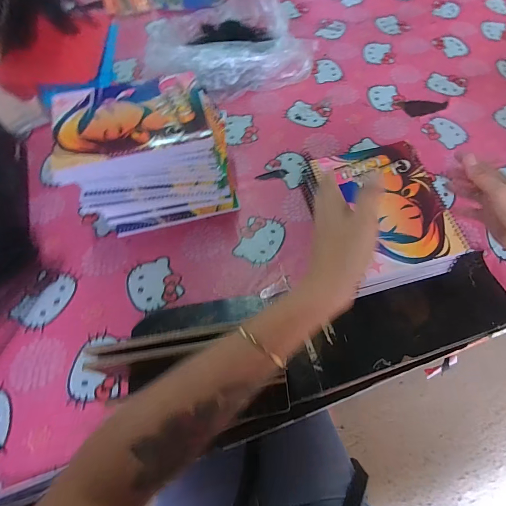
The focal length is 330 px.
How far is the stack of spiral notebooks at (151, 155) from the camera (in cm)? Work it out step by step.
Endpoints: (41, 171), (230, 171)
Physical size ≈ 28.7 cm
Size in pixels = 230 - 41 = 189 px
Distance = focal length * physical size / size in pixels = 330 * 28.7 / 189 = 50.1 cm
